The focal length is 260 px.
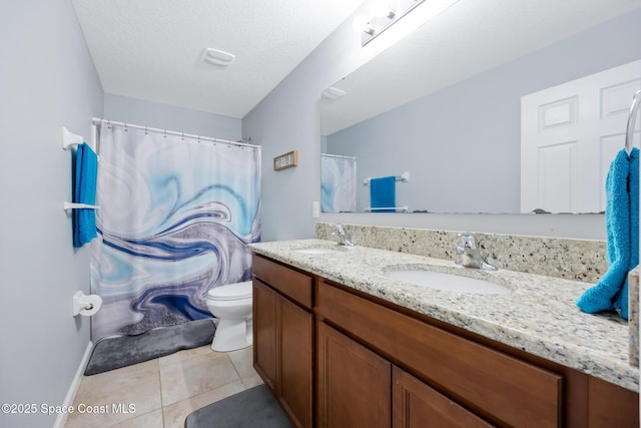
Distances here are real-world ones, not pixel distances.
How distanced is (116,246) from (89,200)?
73 centimetres

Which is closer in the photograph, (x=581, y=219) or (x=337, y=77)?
(x=581, y=219)

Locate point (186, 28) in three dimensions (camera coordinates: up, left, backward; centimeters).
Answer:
(119, 86, -167)

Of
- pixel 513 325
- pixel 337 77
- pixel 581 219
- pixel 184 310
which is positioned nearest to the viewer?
pixel 513 325

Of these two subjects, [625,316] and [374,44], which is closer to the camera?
[625,316]

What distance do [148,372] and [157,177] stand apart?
146 cm

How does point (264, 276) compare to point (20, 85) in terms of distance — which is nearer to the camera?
point (20, 85)

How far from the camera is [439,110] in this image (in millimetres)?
1174

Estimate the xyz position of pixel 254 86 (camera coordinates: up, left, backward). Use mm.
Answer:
(1181, 609, -2430)

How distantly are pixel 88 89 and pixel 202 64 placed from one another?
81 centimetres

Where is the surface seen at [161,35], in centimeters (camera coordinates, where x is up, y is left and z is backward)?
(118, 105, -173)

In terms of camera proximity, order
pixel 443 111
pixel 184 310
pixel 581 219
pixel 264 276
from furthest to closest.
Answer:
1. pixel 184 310
2. pixel 264 276
3. pixel 443 111
4. pixel 581 219

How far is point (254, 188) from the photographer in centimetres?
270

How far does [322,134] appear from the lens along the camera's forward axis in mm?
1827

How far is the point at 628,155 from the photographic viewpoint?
1.72 ft

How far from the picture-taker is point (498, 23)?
976 millimetres

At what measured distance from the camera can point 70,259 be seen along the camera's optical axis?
1.45 m

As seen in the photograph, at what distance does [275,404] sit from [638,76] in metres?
1.91

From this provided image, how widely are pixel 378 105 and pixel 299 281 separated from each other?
104 centimetres

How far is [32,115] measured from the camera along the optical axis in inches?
38.0

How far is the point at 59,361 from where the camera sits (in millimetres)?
1255

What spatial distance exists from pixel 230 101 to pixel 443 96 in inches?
88.4

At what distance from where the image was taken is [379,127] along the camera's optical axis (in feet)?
4.77
